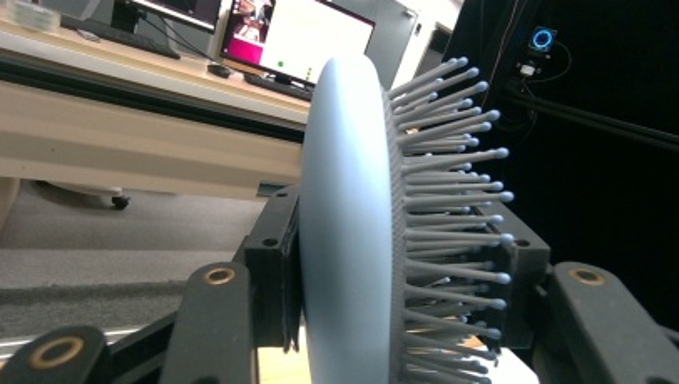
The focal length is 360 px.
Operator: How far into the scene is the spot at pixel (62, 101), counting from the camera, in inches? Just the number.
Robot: 39.4
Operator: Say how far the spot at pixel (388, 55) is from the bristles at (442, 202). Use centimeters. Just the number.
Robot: 539.6
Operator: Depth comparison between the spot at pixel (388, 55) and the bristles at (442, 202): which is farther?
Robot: spot at pixel (388, 55)
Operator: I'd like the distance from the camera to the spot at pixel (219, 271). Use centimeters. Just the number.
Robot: 7.3
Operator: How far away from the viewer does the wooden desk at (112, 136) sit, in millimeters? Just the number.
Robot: 1101
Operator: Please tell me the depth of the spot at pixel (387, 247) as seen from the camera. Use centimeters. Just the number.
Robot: 6.8
